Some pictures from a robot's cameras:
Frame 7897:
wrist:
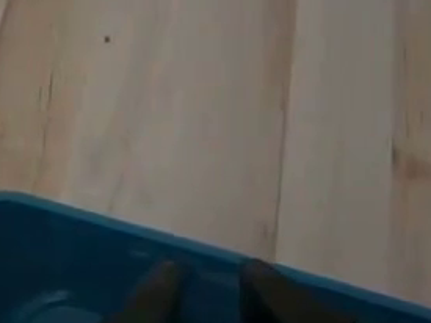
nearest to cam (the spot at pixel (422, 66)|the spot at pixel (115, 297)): The spot at pixel (115, 297)
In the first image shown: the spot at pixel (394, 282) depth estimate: 21.0 cm
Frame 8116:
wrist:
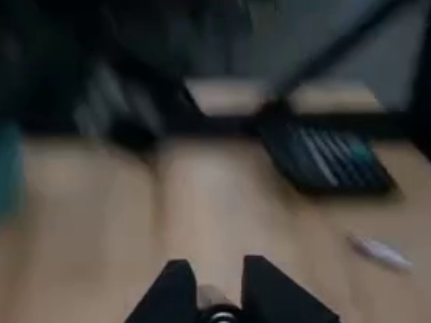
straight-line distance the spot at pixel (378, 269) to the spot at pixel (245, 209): 14.5 cm
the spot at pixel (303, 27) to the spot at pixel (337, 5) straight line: 66.6 cm
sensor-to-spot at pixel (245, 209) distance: 55.1 cm
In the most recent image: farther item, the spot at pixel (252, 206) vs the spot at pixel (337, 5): The spot at pixel (337, 5)
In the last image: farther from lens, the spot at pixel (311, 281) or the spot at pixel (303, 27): The spot at pixel (303, 27)
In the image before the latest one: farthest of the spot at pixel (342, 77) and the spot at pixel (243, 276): The spot at pixel (342, 77)
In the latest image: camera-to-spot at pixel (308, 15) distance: 405.4 cm
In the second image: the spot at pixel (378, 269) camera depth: 47.7 cm
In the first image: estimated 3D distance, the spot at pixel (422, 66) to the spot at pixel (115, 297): 17.2 cm
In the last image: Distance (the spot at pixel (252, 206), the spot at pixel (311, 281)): 12.4 cm
